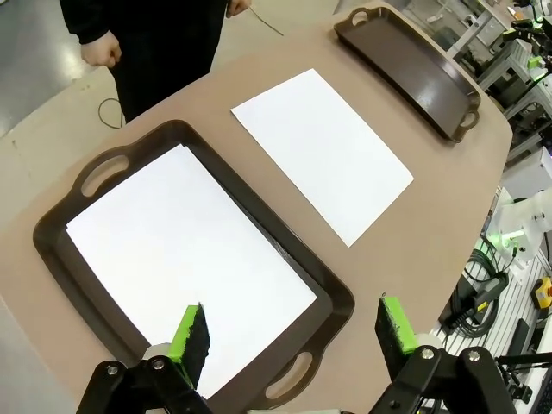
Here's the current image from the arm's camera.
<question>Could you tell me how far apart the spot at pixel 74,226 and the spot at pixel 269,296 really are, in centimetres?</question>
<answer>The distance is about 29.4 centimetres.</answer>
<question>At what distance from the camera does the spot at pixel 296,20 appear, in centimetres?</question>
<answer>The depth is 190.5 centimetres.</answer>
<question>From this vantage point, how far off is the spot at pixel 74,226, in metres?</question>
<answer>About 0.371 metres from the camera.</answer>
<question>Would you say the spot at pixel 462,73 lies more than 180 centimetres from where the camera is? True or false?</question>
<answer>false</answer>
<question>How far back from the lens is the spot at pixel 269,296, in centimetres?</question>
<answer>Roughly 42.0 centimetres.</answer>
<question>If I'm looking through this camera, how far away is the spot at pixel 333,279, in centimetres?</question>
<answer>44.0 centimetres.</answer>
